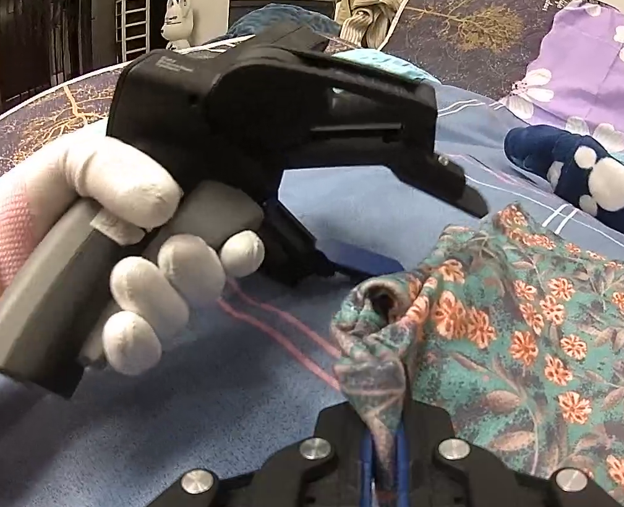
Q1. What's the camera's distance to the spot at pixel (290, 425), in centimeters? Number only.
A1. 15.2

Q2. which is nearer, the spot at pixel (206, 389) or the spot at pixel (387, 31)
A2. spot at pixel (206, 389)

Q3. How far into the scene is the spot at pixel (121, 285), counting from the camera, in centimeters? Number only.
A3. 10.8

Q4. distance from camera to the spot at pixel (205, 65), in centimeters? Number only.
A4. 13.2

